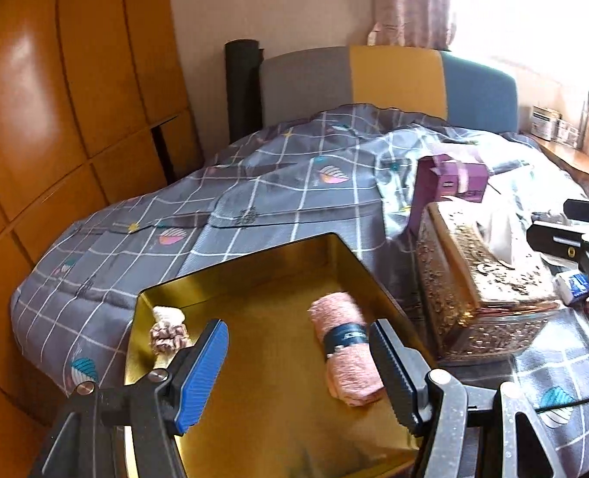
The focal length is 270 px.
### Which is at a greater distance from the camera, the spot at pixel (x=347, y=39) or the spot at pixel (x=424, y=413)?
spot at pixel (x=347, y=39)

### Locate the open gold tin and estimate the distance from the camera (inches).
(x=261, y=260), 13.5 inches

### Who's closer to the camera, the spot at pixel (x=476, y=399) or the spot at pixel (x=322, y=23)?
spot at pixel (x=476, y=399)

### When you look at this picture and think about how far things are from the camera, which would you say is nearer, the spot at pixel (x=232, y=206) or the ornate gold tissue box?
ornate gold tissue box

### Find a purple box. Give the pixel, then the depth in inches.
(x=450, y=181), 12.2 inches

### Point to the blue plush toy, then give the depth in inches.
No blue plush toy visible.

